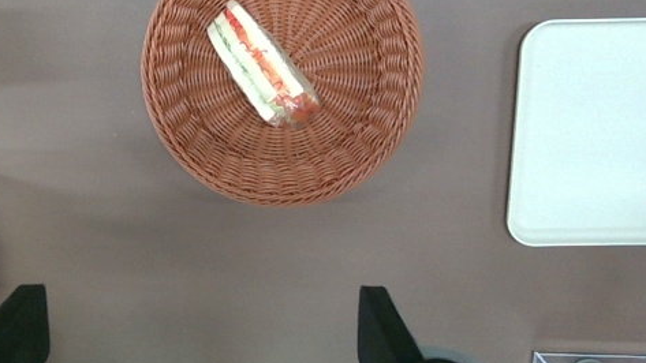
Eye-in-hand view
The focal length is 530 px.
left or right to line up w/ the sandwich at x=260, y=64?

It's right for the sandwich at x=260, y=64.

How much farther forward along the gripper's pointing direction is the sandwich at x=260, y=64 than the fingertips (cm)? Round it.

Around 36 cm forward.

